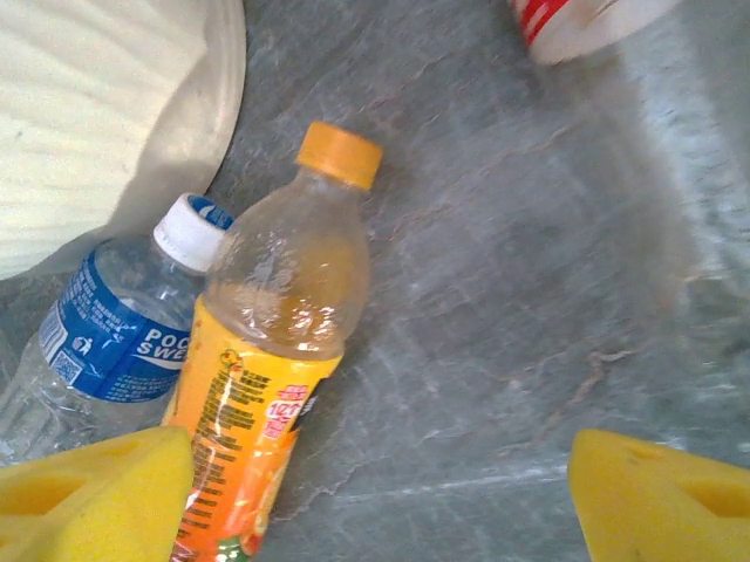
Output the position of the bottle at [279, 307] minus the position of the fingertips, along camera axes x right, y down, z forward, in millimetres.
(-35, -25, 66)
